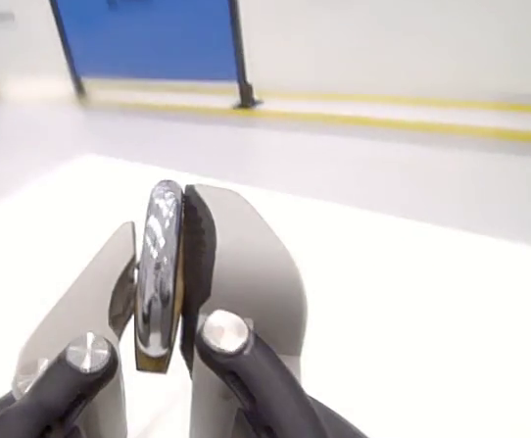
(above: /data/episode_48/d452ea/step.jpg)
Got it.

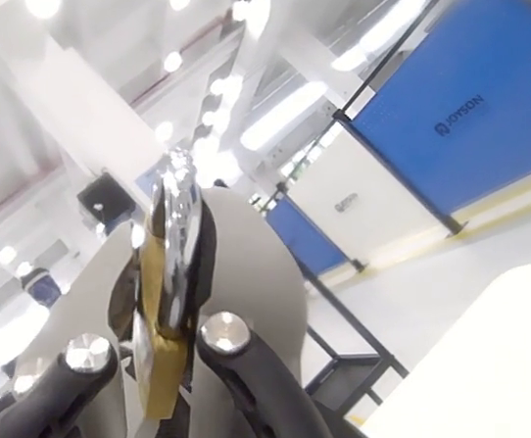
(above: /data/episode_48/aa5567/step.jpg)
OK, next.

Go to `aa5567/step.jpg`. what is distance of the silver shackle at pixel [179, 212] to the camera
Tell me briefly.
The depth is 0.10 m.
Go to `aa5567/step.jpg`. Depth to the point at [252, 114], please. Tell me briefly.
Close to 6.06 m.
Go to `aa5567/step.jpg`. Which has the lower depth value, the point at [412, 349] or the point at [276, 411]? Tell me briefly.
It's the point at [276, 411].
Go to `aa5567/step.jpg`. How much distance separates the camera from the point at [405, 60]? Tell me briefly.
The camera is 2.73 m from the point at [405, 60].
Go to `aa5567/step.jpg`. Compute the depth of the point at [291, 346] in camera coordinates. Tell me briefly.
It's roughly 0.10 m from the lens.
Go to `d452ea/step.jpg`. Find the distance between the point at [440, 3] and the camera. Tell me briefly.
The point at [440, 3] sits about 1.97 m away.
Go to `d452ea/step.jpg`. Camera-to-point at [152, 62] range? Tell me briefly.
2.82 m or so.
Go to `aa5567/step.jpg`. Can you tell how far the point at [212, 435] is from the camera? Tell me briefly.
0.09 m or so.
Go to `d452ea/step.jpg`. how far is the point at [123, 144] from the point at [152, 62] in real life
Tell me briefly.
The distance is about 0.68 m.
